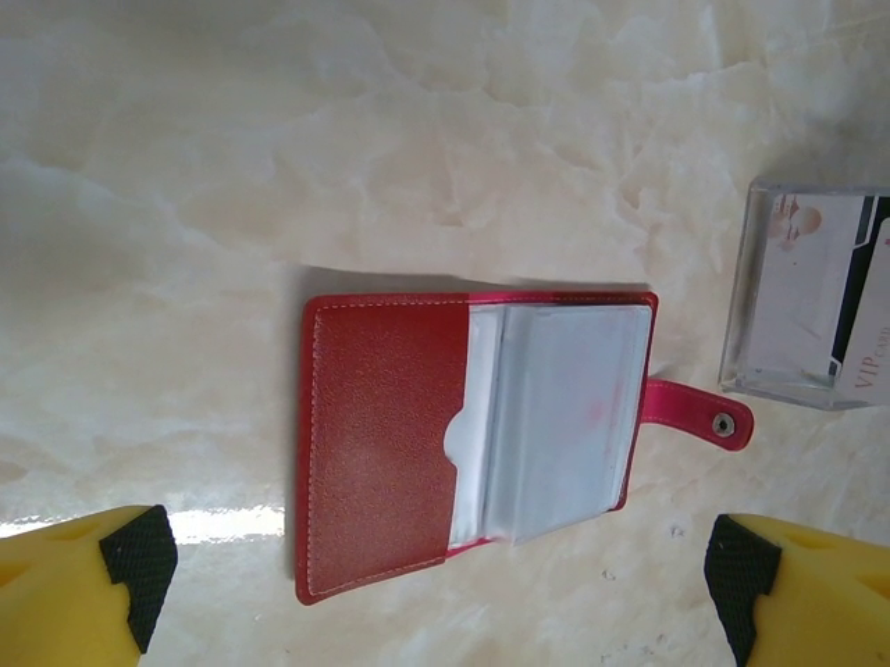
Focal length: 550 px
Q1. With respect to the gripper, is the red card holder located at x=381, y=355 located on the left or on the right?
A1. Left

Q2. Quick check: fingertips to the red card holder, along the approach axis, how far?
A2. 3.4 in

